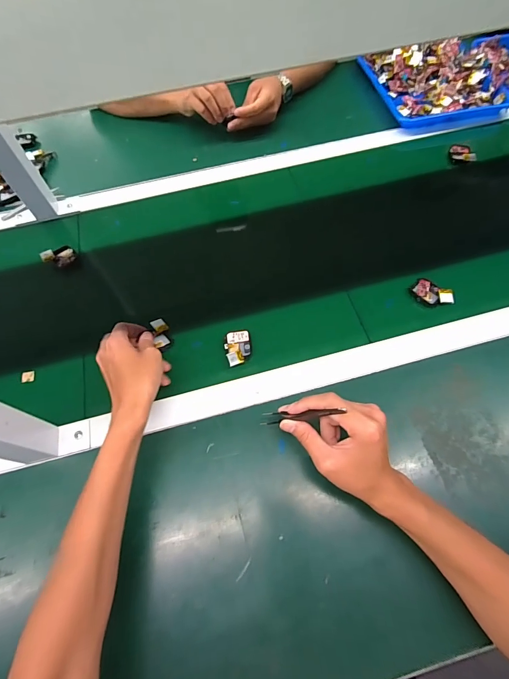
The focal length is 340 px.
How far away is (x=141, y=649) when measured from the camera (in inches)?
13.46

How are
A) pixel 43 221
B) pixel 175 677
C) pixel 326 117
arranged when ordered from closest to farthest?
pixel 175 677, pixel 43 221, pixel 326 117

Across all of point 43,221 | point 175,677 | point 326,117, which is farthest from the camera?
point 326,117

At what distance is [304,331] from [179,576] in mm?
341

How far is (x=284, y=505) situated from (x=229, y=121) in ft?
2.249

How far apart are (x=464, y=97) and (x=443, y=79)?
3.33 inches

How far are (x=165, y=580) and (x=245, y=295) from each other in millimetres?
691

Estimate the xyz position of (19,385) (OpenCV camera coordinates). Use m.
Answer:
(-0.331, 0.065, 0.482)

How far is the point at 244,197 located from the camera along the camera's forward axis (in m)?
0.641

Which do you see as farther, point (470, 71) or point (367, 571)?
point (470, 71)

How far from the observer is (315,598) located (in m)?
0.360

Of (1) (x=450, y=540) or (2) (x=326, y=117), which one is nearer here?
(1) (x=450, y=540)

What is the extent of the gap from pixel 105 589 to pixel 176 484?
12.3 cm

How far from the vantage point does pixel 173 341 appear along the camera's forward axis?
0.503 metres

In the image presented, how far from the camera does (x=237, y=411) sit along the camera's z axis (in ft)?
1.490

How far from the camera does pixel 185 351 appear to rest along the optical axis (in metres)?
0.492

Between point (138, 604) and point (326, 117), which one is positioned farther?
point (326, 117)

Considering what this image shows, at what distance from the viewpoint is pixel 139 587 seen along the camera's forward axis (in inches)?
14.53

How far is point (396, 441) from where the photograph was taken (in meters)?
0.442

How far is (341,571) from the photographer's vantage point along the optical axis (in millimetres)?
369

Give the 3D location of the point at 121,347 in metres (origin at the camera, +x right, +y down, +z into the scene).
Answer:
(-0.159, 0.010, 0.410)

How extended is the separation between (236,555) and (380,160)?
0.723 meters

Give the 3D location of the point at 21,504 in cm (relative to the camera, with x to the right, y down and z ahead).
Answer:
(-27.5, 19.5, 40.5)
